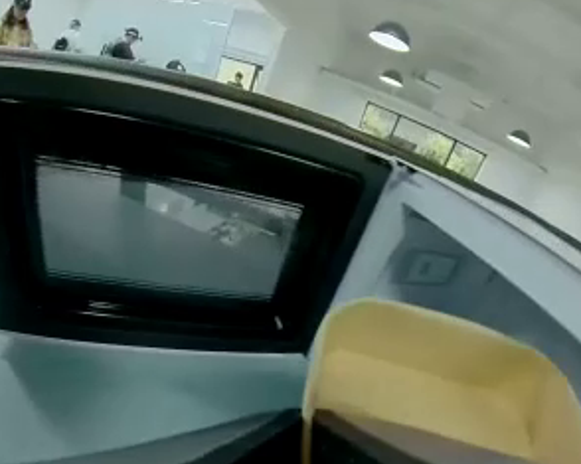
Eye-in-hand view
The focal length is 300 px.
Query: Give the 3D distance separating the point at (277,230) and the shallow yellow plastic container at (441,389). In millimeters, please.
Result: ~178 mm.
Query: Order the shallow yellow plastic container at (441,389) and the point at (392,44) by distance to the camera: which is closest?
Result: The shallow yellow plastic container at (441,389).
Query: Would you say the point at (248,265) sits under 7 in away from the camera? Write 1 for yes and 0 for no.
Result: 0
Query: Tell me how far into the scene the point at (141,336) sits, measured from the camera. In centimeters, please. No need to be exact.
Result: ~27 cm.
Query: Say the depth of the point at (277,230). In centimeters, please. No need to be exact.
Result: ~26 cm.
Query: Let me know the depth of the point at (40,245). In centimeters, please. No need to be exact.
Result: ~21 cm.
